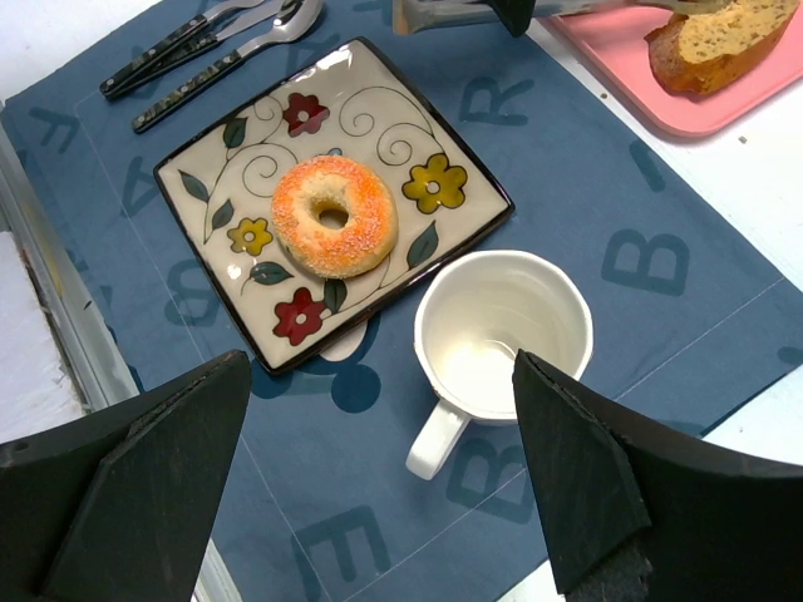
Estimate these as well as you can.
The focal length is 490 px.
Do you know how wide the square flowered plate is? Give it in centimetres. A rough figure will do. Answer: around 21 cm
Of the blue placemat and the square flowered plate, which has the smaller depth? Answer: the blue placemat
